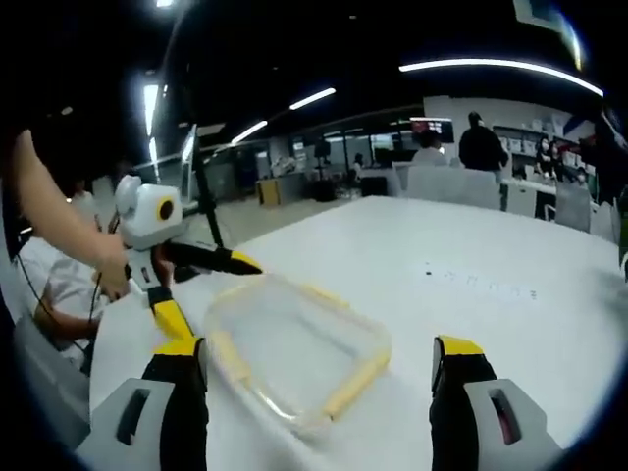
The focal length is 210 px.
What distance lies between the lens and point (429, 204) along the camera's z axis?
780mm

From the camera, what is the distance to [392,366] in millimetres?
179

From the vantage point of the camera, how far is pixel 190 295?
356 millimetres

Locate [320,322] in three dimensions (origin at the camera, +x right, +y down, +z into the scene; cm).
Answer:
(0.5, 10.8, 26.4)

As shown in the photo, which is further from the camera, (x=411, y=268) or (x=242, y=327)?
(x=411, y=268)

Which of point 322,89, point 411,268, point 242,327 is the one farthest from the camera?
point 322,89

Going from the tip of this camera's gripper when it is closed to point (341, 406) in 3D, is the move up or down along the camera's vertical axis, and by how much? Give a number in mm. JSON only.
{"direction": "down", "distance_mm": 48}

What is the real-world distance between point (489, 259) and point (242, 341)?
0.471 metres

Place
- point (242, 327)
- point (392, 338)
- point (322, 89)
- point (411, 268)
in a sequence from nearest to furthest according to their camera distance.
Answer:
point (392, 338), point (242, 327), point (411, 268), point (322, 89)

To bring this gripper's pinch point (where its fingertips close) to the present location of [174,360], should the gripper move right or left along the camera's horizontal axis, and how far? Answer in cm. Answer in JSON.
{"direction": "left", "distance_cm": 7.4}

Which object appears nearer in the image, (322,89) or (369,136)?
(322,89)

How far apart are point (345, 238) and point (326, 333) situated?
0.326 m

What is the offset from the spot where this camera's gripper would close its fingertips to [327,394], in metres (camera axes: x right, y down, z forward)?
(-0.001, 0.093, 0.034)

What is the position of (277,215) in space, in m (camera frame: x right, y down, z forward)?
(-0.815, -0.539, 4.193)

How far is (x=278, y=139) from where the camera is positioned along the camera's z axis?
481.7cm

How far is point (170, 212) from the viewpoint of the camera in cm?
19.6

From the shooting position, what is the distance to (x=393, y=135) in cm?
404.5

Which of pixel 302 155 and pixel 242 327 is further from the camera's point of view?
pixel 302 155

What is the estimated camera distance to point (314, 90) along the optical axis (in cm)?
365.7

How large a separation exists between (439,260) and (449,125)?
2.905m

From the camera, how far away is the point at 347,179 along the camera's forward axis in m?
4.768

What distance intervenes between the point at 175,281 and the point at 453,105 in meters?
5.386

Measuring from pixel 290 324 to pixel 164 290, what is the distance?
6.71 inches

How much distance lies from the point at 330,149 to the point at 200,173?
4543mm

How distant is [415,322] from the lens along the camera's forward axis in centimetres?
23.2

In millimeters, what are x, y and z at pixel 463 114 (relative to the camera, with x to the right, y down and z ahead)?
(3263, -2836, 3093)

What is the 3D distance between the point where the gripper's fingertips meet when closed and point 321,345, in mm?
119
